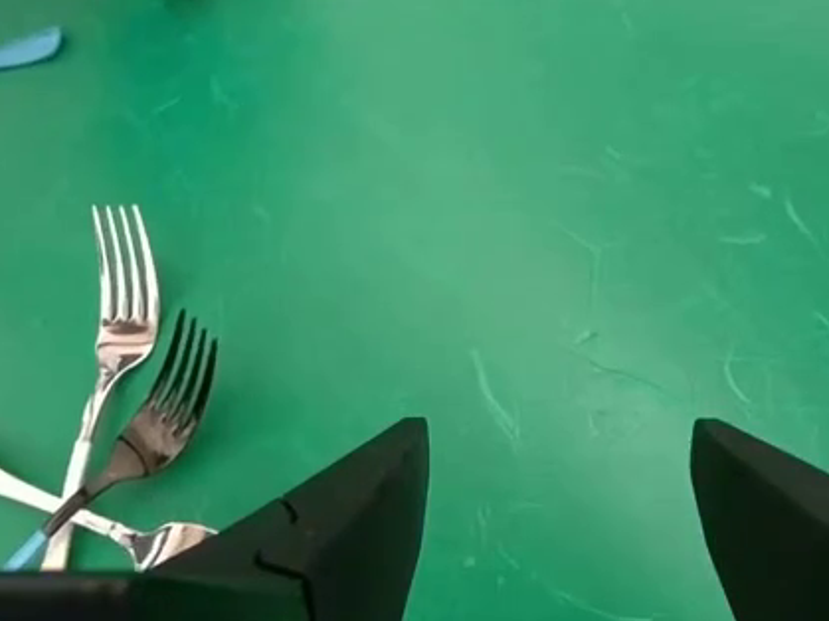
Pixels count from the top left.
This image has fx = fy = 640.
Query: The blue handle seen at <26, 50> - right of the hand or not?
Result: no
Query: How far is the blue handle seen at <26, 50> beyond where the jaws currently end, along the gripper axis? A rough figure will do.
Result: 27 cm
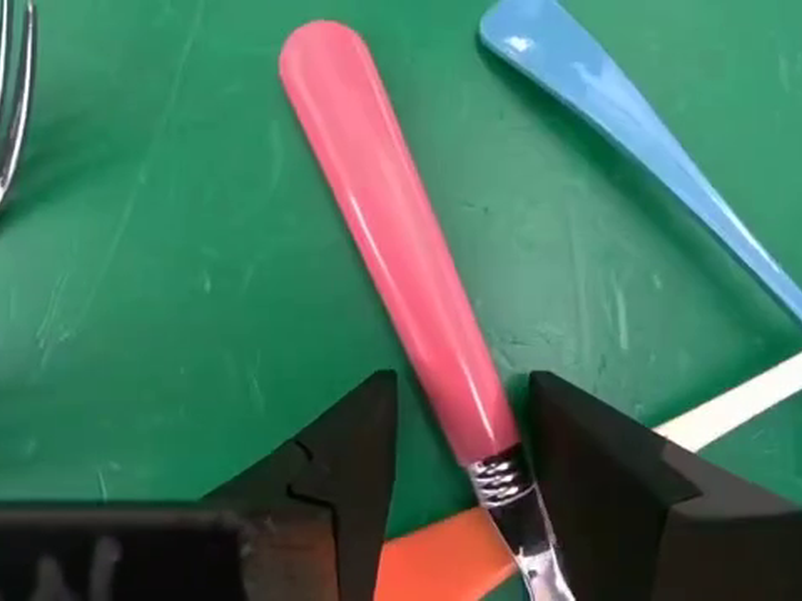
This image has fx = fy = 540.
Query: The pink-red handle seen at <335, 90> - right of the hand or not?
Result: no
Query: How far is the blue fork seen at <532, 34> beyond where the jaws currently end, along the gripper axis? A rough figure will do.
Result: 3 cm
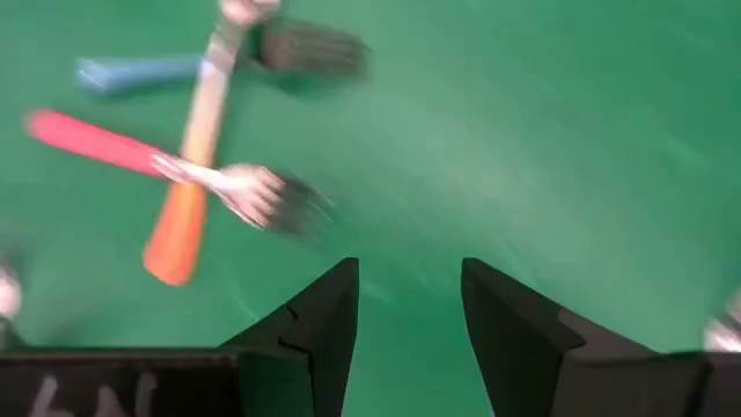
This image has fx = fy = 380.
Query: The pink-red handle seen at <58, 129> - right of the hand or not?
Result: no
Query: How far is the pink-red handle seen at <58, 129> beyond where the jaws currently end, along the gripper axis? A rough figure will do.
Result: 13 cm
